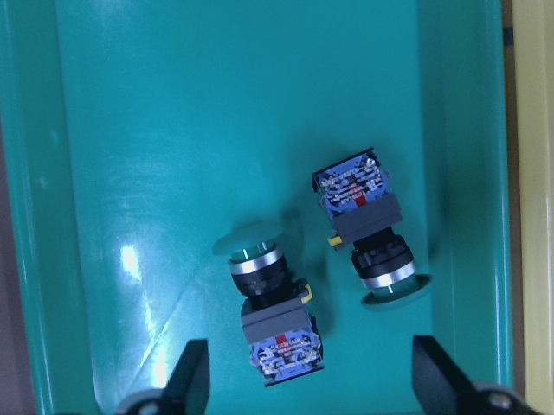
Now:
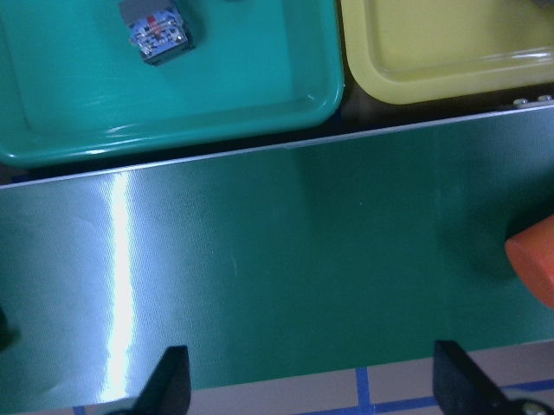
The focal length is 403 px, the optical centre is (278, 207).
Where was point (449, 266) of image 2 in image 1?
out of view
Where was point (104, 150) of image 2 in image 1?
out of view
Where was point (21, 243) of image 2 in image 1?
out of view
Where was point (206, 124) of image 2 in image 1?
out of view
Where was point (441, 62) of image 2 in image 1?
out of view
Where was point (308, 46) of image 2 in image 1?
[464, 355]
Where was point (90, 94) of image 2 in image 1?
hidden
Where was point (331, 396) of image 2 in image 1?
out of view
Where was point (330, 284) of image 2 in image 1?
out of view
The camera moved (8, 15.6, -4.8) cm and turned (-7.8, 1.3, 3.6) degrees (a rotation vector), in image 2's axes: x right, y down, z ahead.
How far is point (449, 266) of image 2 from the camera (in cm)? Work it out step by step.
In image 1: out of view, so can't triangulate
Depth ≈ 25.1 cm
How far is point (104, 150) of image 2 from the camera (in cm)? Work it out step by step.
In image 1: out of view, so can't triangulate
Depth ≈ 27.7 cm
